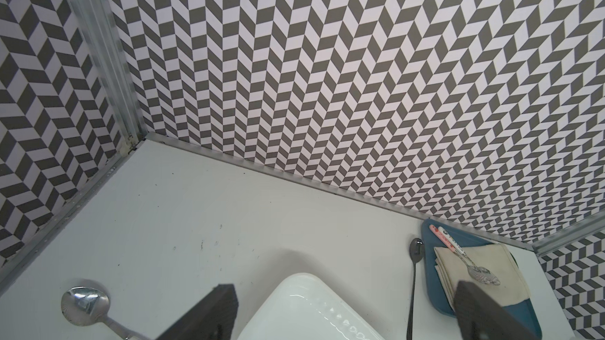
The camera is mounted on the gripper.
Is the silver spoon near (x=84, y=303) within a radius of 10 inches around the gripper fingertips? Nope
